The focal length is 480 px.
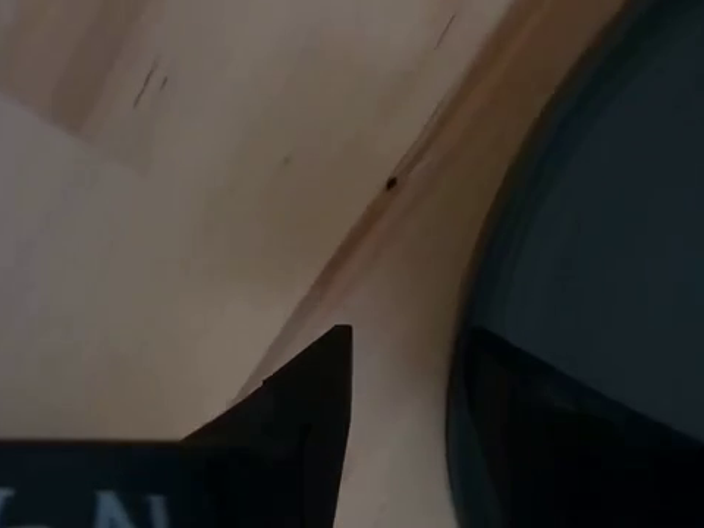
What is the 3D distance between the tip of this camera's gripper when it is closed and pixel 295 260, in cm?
3.7

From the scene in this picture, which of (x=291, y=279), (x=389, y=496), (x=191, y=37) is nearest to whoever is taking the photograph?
(x=191, y=37)

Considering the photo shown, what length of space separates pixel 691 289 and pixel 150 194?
5.74 inches

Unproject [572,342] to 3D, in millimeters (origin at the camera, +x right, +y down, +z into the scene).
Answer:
(62, 22, 130)

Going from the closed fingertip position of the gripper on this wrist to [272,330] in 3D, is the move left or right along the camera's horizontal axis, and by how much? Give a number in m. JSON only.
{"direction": "left", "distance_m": 0.035}

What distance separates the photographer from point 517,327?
0.127 m

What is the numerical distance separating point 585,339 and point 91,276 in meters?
0.129

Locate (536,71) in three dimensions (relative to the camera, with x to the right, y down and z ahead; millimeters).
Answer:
(45, -47, 114)

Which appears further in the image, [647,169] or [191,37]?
[647,169]

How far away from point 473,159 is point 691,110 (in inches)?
2.30

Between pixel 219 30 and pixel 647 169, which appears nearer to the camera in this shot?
pixel 219 30

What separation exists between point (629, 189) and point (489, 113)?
0.044 m

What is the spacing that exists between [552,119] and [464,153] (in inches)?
0.94

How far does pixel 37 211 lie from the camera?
0.107m

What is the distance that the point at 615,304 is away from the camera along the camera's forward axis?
0.427ft

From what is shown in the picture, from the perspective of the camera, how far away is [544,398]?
0.069 m

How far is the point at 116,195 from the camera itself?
0.108 meters

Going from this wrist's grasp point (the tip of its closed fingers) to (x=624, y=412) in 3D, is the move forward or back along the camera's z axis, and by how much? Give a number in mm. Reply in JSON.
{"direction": "back", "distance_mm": 44}

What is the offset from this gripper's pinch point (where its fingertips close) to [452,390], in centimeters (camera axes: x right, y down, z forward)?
(1.5, 1.7, 2.8)

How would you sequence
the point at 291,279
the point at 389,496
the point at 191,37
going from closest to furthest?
1. the point at 191,37
2. the point at 291,279
3. the point at 389,496

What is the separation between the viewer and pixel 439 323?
0.438 feet

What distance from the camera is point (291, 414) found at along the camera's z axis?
0.065 meters

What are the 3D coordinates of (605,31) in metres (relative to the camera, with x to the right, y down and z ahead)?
(0.062, -0.057, 0.113)

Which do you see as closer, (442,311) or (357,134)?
(357,134)

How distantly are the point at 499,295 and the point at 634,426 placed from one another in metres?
0.067

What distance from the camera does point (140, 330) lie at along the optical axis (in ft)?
0.389

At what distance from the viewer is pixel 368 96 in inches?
4.25
